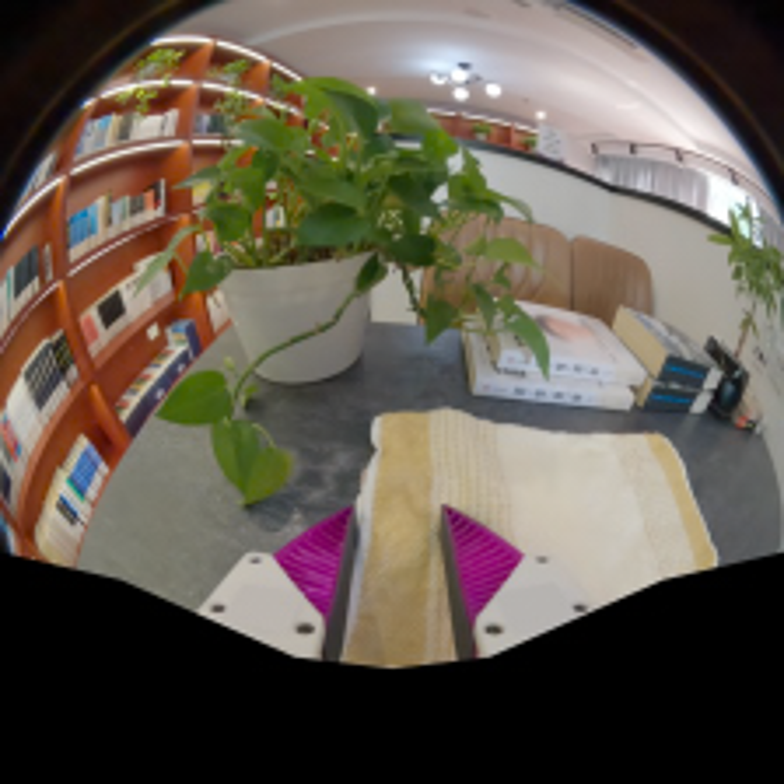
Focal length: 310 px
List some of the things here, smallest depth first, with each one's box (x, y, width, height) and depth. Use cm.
white book: [462, 332, 172, 78]; 29.8 cm
white book: [490, 301, 158, 84]; 31.7 cm
brown leather chair: [420, 217, 150, 91]; 72.3 cm
brown leather chair: [570, 238, 84, 88]; 76.0 cm
white book: [133, 256, 39, 45]; 122.9 cm

